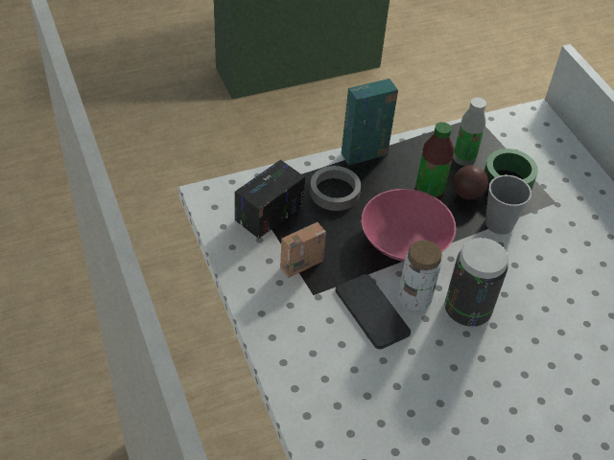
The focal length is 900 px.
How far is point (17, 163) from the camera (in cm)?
305.0
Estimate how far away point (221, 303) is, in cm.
270.7
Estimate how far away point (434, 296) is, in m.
1.590
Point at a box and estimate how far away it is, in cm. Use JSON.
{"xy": [269, 198], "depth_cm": 161.5}
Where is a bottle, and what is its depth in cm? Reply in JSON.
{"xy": [470, 133], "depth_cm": 174.7}
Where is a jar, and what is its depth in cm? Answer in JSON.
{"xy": [419, 275], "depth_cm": 148.7}
